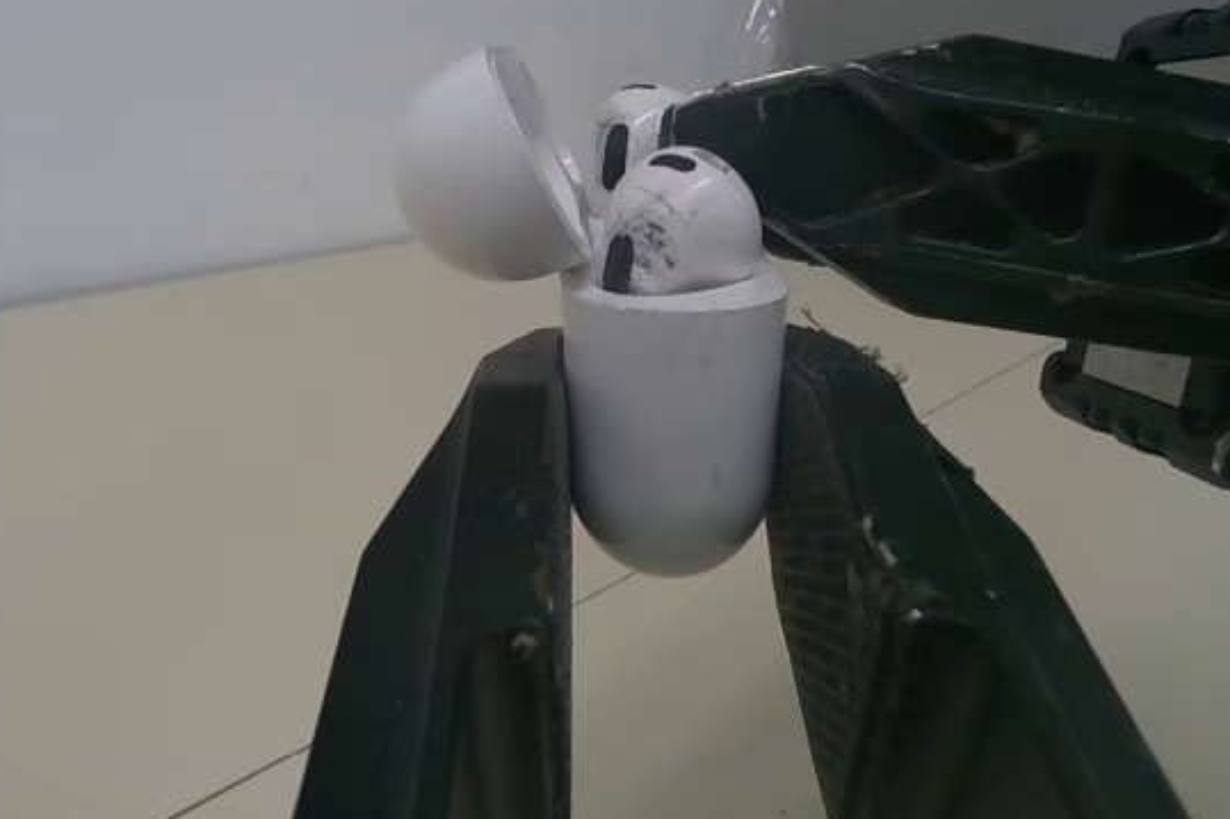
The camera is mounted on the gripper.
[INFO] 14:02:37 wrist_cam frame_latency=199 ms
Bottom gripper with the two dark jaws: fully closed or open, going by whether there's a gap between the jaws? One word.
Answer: Open
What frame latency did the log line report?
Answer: The log reported a frame latency of 199 ms.
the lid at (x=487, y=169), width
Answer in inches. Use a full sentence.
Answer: The estimated width of the lid at (x=487, y=169) is 0.6 in.
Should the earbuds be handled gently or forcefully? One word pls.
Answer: Gently
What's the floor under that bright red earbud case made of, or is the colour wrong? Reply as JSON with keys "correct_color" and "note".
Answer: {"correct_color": "white", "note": "The earbud case is white, not red; the surface below is beige with thin dark lines, material not certain."}
